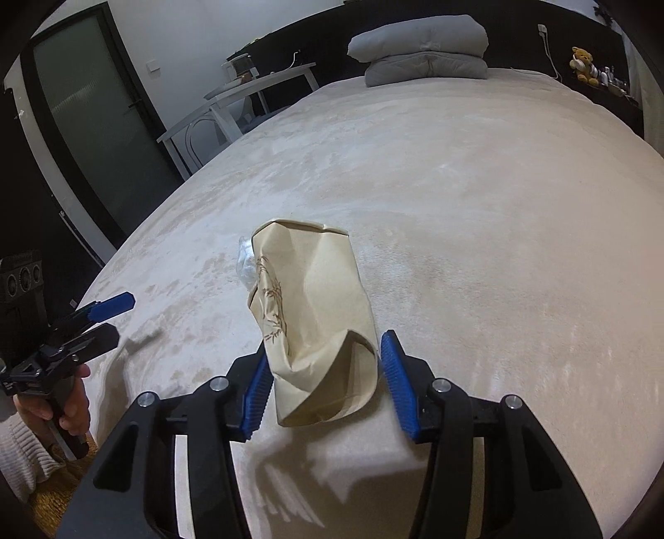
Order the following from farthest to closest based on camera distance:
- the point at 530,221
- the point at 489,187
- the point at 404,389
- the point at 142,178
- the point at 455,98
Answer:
the point at 142,178 → the point at 455,98 → the point at 489,187 → the point at 530,221 → the point at 404,389

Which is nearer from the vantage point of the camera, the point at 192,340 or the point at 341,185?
the point at 192,340

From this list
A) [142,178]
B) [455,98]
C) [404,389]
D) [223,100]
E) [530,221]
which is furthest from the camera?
[142,178]

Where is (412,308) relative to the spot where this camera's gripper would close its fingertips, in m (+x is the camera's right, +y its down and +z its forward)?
(0.056, -0.014, 0.037)

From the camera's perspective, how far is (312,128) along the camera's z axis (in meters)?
0.581

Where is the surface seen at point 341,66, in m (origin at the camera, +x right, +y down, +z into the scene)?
(0.088, -1.401, 1.286)

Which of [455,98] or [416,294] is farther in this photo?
[455,98]

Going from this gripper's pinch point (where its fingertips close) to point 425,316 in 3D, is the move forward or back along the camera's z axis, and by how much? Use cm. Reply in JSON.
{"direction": "forward", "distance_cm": 2.9}

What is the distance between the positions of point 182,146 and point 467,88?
1.460m

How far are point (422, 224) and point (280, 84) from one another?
193.1 cm

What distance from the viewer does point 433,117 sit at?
0.396m

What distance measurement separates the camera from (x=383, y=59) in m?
0.877

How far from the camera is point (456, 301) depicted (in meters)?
0.156

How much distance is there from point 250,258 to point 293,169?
0.247 m

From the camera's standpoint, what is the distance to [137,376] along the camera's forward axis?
20.6 centimetres

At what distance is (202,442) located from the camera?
0.051 meters

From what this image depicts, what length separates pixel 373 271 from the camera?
0.199 m

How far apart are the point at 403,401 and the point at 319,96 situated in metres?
1.403

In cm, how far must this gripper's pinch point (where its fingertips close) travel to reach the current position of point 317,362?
4.1

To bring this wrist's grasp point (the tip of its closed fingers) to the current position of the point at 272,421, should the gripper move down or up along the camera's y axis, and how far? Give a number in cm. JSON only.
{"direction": "down", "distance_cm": 5.7}

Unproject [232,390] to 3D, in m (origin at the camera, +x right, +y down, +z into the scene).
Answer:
(-0.032, 0.039, 0.075)

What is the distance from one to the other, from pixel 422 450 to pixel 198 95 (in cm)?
206.5

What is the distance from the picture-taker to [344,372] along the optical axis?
98mm

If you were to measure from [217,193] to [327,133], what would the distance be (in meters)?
0.263

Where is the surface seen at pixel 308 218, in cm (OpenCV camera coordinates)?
(-2.2, -6.3, 28.0)

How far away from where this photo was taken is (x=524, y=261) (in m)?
0.151
